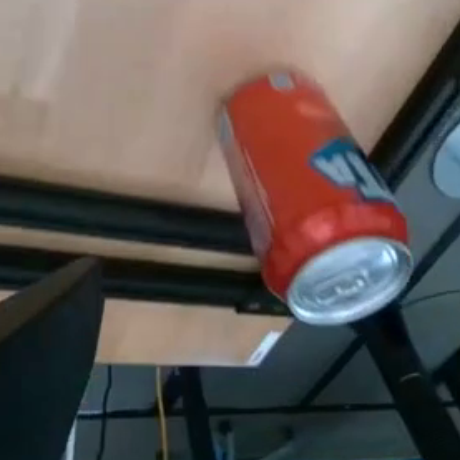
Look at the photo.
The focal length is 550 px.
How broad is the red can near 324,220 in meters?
0.065 m

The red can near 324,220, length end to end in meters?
0.135 m

